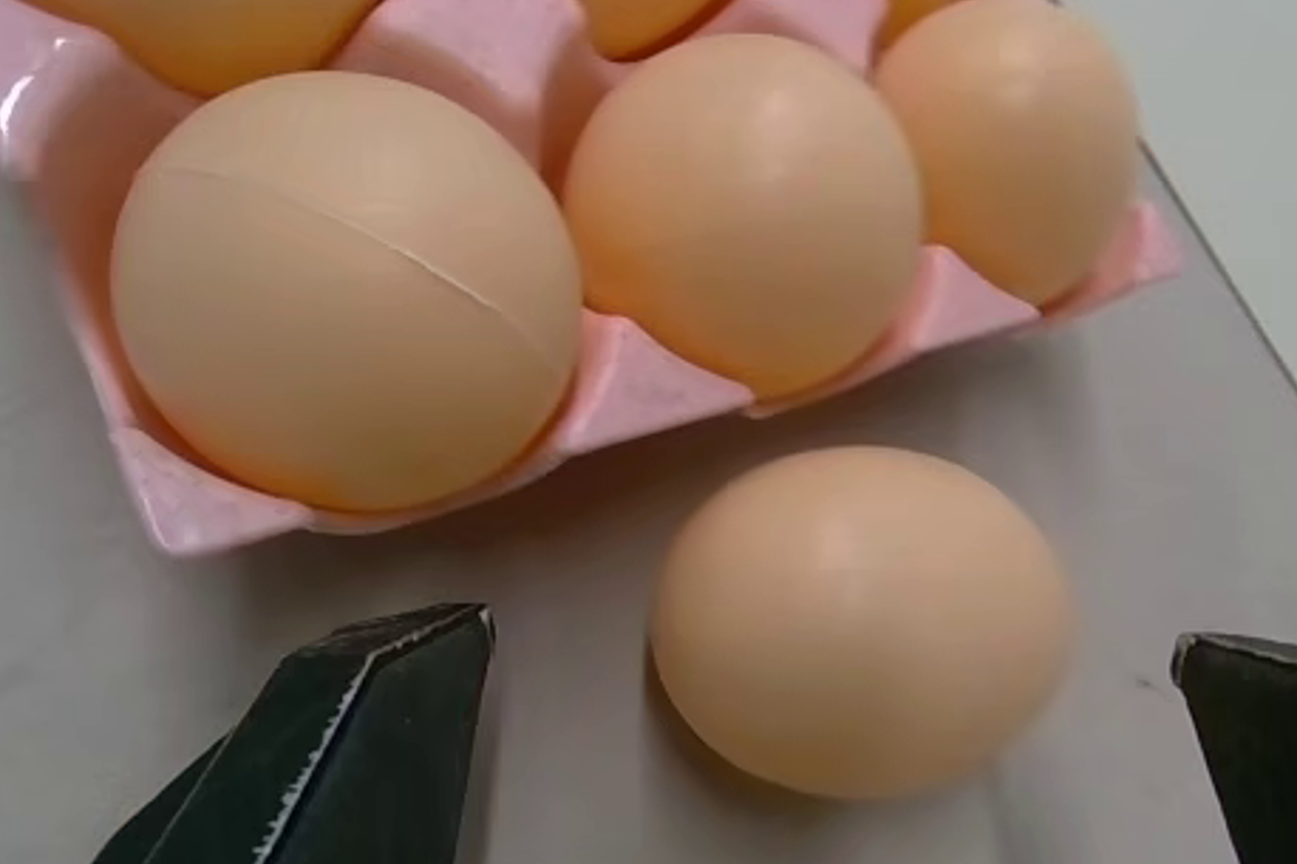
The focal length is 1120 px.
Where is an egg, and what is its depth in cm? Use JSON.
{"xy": [859, 621], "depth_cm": 10.4}
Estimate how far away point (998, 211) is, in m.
0.132
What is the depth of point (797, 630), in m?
0.103
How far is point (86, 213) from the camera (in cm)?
9.6
